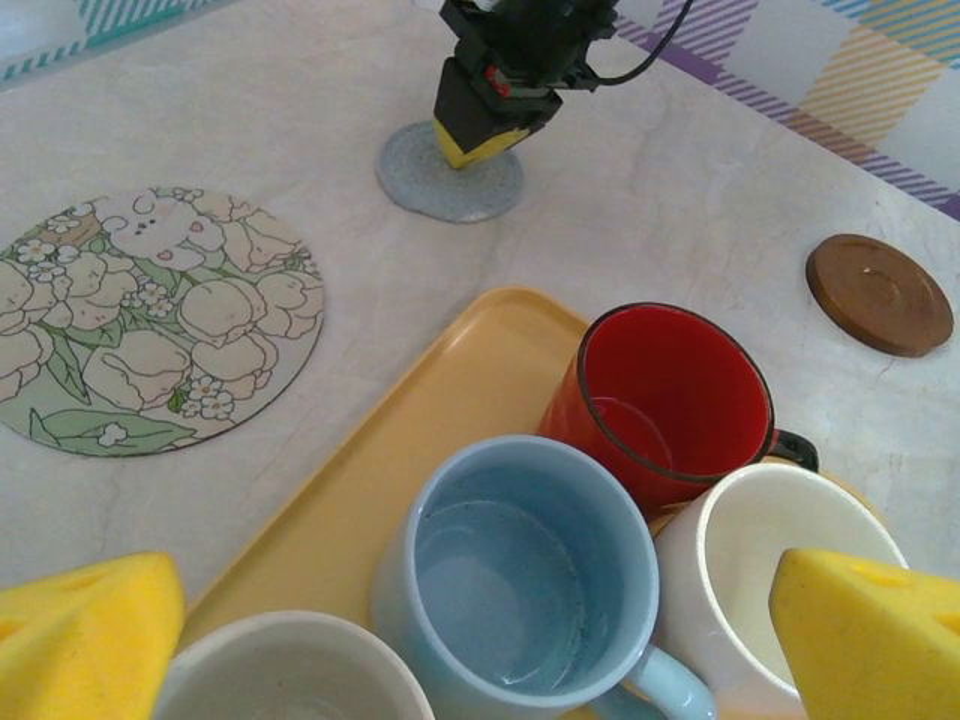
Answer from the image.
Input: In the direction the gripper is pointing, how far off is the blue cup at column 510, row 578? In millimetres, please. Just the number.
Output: 133
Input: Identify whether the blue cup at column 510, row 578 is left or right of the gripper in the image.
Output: right
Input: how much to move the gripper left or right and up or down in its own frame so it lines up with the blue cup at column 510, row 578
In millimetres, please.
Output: right 18, down 137
